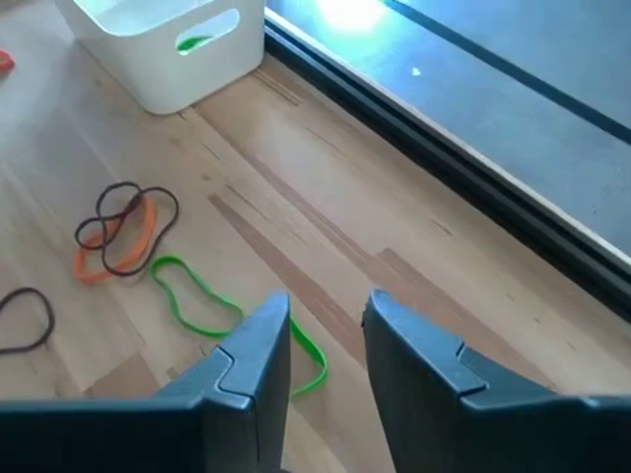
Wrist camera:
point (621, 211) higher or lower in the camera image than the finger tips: higher
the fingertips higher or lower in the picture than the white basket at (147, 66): lower
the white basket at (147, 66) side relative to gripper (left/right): left
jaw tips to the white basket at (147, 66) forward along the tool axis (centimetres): 24.2
